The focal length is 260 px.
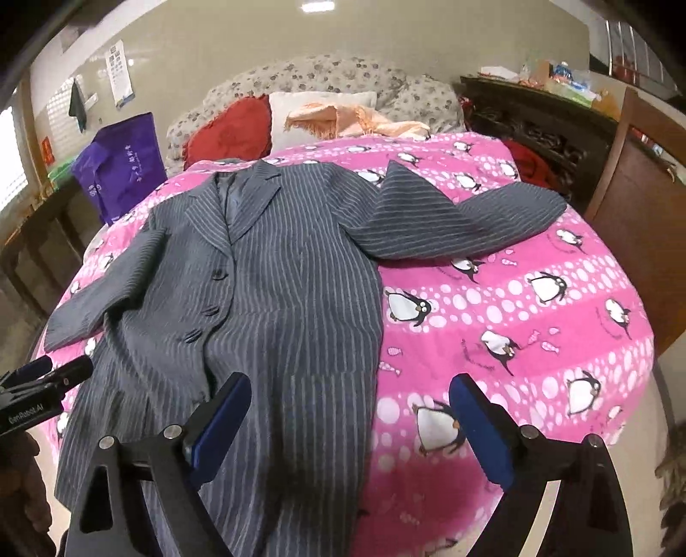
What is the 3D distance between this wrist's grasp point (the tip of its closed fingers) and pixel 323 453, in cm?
9.2

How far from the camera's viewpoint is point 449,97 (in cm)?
80.1

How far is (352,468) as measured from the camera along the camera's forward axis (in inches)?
6.79

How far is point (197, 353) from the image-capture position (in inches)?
8.04

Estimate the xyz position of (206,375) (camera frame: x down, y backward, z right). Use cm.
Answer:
(6.1, -19.6, -11.7)

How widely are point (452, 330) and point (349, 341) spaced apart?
112 mm

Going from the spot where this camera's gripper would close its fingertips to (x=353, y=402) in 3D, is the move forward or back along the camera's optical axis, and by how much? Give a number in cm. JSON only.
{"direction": "forward", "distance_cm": 7.8}

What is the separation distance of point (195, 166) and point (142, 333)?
0.546 metres

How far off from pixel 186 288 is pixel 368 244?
254mm

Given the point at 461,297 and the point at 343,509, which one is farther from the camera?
the point at 461,297

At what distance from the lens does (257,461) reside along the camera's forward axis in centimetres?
16.1

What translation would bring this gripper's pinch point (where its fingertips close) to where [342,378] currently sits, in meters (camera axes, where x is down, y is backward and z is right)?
(0.027, -0.091, -0.004)

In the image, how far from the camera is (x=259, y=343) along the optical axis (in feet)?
0.680

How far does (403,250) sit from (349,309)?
0.105 m

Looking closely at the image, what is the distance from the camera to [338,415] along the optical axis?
0.651 ft

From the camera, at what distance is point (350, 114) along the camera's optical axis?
0.691 metres

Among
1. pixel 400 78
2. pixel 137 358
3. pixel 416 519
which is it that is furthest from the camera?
pixel 400 78

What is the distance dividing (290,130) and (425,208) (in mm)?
736

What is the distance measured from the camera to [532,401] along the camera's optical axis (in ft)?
0.668

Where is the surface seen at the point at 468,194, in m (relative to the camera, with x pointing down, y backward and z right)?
(-0.197, -0.411, 0.220)

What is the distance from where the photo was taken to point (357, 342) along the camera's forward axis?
25.1cm

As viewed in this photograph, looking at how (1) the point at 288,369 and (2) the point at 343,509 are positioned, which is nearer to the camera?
(2) the point at 343,509

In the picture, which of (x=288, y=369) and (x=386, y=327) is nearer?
(x=288, y=369)

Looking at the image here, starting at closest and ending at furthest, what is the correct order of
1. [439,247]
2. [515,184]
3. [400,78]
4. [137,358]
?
[137,358]
[439,247]
[515,184]
[400,78]

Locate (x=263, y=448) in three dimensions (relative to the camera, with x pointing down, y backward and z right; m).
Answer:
(0.108, -0.170, -0.062)

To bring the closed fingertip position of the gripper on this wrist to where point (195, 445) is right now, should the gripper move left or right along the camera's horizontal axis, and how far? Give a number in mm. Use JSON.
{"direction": "left", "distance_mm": 47}

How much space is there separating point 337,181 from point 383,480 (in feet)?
1.347
